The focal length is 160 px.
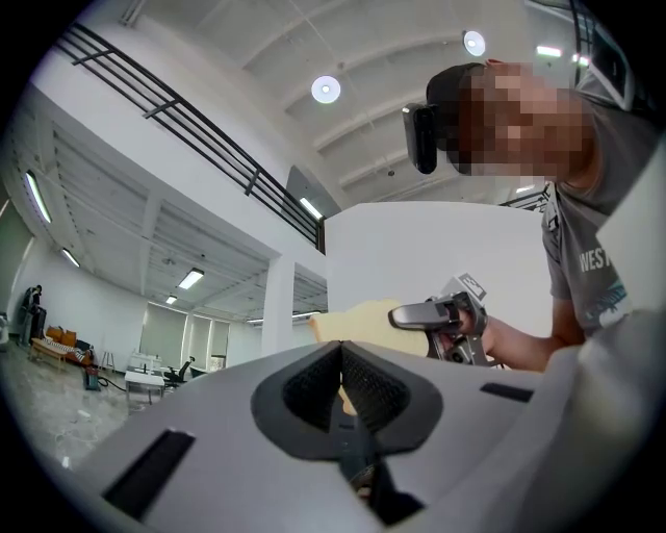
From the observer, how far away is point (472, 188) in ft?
16.532

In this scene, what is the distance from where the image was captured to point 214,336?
16.316ft

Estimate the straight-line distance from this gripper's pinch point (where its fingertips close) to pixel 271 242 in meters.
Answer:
1.736

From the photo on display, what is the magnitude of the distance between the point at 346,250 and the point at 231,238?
1.710 meters

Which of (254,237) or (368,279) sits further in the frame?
(368,279)

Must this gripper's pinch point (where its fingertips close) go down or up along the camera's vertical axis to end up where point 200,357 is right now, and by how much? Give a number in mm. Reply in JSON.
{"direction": "down", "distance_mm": 3320}

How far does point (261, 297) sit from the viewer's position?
148.56 inches

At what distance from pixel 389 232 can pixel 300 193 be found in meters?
3.613

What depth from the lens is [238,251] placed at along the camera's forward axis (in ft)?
6.735

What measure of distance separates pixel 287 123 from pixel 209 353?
7838 mm

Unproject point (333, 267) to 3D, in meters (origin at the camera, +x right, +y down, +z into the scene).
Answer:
(-0.015, 0.029, 2.583)

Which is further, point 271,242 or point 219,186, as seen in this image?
point 271,242

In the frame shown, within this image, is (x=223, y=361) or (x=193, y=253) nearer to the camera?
(x=193, y=253)

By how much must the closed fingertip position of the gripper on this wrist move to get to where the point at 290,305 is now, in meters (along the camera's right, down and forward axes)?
(-0.485, 0.388, 1.547)

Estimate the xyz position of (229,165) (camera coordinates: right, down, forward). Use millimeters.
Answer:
(-1297, -1242, 1533)

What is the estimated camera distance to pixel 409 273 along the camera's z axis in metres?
1.936

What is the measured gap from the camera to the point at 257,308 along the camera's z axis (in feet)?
15.041

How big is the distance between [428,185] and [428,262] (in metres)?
5.026

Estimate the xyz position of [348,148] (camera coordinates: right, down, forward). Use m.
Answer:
(0.412, -3.540, 4.098)

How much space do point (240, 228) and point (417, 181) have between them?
609.9cm

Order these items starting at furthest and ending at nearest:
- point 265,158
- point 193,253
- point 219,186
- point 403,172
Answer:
1. point 403,172
2. point 265,158
3. point 193,253
4. point 219,186

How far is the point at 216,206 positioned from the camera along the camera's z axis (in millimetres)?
1153

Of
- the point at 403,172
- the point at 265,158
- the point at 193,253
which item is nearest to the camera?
the point at 193,253

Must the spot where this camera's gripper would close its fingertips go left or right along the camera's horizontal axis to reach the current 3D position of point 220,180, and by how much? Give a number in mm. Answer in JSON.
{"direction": "left", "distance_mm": 1105}

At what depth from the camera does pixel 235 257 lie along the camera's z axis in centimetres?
216.8

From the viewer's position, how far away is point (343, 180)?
503.6cm

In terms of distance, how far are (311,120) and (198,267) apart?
4.384 metres
